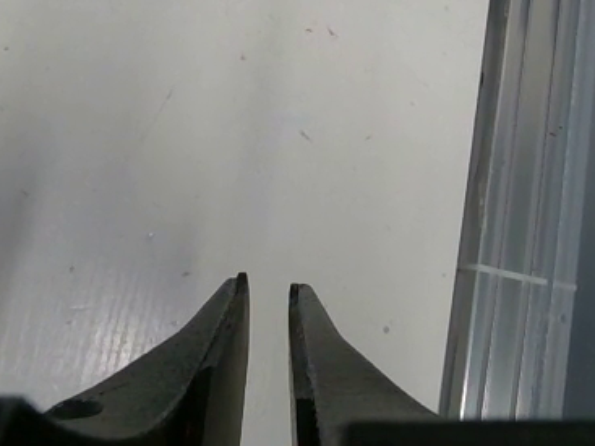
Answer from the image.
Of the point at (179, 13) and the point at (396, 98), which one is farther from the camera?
point at (396, 98)

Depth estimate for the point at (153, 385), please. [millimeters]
84

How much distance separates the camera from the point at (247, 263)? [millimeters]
306

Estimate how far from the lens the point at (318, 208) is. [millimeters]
328

